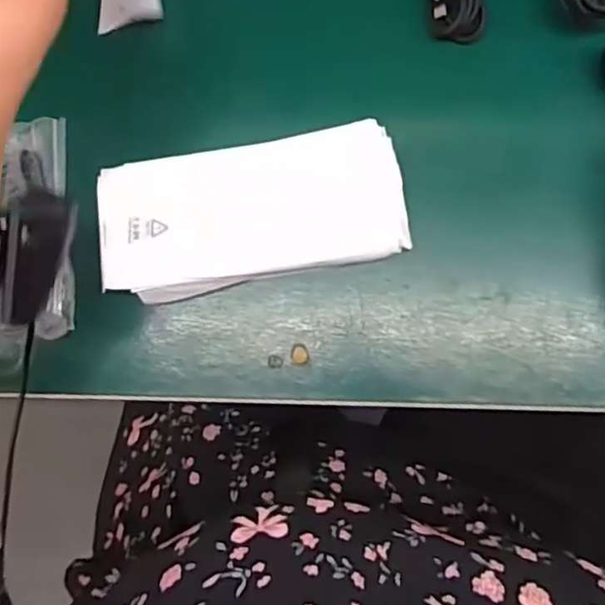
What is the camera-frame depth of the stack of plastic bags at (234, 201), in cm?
39.9
